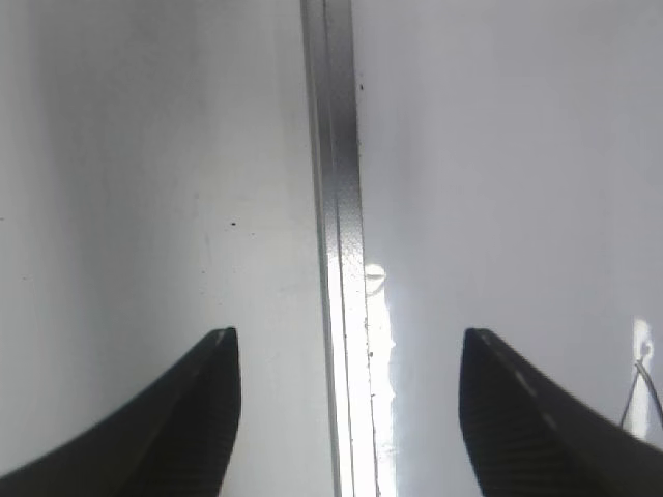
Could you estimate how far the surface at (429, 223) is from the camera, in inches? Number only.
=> 8.6
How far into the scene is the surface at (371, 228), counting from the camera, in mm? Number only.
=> 218
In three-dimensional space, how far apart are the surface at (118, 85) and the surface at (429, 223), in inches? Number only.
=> 5.4
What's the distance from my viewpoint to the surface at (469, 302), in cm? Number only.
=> 22.8
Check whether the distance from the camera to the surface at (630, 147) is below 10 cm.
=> no
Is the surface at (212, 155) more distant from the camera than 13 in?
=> no
